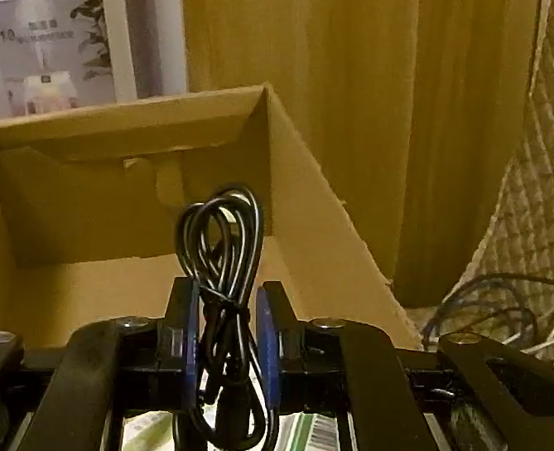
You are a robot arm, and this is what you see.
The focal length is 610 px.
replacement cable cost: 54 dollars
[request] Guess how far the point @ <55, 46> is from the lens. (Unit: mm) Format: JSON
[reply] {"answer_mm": 531}
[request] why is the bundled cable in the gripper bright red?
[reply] it's black, not red
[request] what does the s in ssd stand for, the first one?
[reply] solid
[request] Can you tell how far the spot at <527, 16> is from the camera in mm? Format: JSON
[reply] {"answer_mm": 794}
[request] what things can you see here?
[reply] a bundled black cable, gripper jaws, an open cardboard box, a wooden panel, loose cables, quilted fabric
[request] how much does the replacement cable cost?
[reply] 54 dollars
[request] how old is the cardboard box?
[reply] i can't tell its age from a photo.
